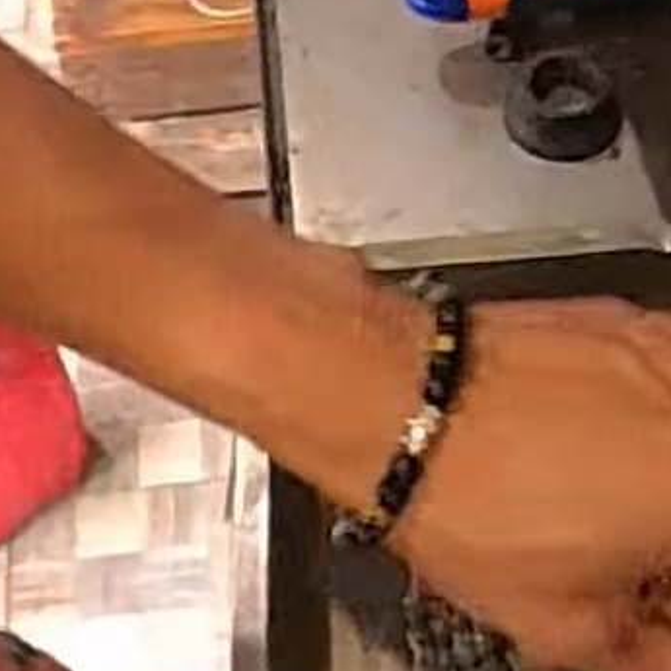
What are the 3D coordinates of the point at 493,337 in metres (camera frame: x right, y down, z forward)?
(0.038, 0.000, 0.343)

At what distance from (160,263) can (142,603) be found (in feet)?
3.871

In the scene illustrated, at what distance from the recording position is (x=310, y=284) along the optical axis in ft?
1.084

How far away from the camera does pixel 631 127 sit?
22.78 inches

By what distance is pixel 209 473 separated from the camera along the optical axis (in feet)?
4.997

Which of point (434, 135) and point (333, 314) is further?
point (434, 135)

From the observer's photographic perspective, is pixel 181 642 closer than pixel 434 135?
No

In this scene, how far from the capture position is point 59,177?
0.319m

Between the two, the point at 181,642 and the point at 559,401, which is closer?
the point at 559,401

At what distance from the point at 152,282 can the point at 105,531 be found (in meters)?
1.224

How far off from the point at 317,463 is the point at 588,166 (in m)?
0.292

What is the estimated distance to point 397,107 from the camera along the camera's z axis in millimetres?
613

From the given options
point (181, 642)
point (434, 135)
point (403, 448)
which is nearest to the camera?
point (403, 448)

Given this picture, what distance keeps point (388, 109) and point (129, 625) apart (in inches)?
37.32

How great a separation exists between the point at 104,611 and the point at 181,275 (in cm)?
118.9

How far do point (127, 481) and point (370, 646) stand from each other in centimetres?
107.9

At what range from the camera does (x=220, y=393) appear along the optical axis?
324 mm

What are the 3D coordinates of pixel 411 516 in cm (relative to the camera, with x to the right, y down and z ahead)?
(1.7, 4.1, 32.6)

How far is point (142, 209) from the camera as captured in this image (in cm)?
32.1

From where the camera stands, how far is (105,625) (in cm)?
144.9

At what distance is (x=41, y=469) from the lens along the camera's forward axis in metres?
1.414

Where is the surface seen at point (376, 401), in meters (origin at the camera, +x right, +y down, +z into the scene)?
(0.009, 0.015, 0.323)

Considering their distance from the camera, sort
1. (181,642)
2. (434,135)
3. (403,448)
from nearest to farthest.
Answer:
1. (403,448)
2. (434,135)
3. (181,642)
